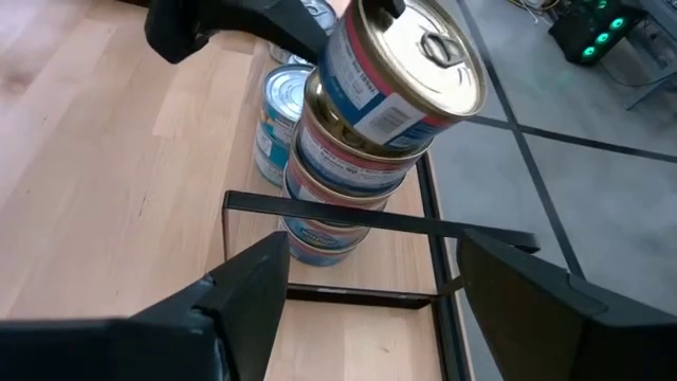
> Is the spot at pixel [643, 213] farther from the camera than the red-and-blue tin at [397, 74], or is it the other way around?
spot at pixel [643, 213]
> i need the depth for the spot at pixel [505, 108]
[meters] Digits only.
2.216
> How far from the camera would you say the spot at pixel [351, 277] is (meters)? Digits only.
0.319
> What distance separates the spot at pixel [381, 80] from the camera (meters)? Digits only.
0.153
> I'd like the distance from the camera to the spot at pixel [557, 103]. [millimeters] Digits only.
2432
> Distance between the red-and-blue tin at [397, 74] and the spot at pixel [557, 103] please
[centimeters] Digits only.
281.1
